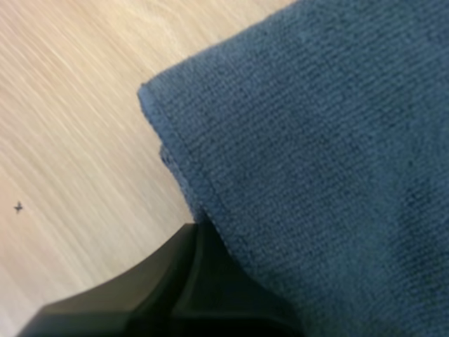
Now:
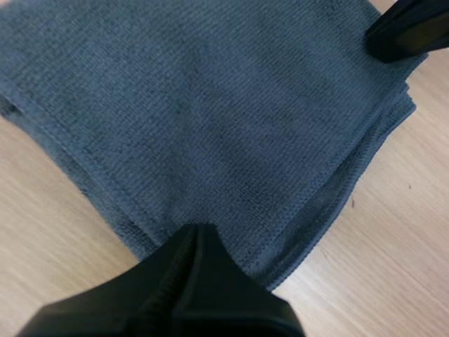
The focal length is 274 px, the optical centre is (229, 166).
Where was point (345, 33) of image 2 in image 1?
out of view
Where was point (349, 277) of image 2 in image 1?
out of view
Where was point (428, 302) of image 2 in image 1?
out of view
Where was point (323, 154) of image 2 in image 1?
out of view
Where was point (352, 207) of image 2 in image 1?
out of view
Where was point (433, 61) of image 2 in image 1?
out of view
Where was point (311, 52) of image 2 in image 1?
out of view
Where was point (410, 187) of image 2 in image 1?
out of view
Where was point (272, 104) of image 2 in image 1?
out of view
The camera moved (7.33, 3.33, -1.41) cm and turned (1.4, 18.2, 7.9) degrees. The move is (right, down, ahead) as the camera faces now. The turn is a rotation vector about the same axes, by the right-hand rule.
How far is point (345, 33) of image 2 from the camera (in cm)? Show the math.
In image 1: out of view, so can't triangulate
Depth ≈ 16.0 cm
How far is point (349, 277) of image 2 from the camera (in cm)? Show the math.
In image 1: out of view, so can't triangulate
Depth ≈ 16.0 cm
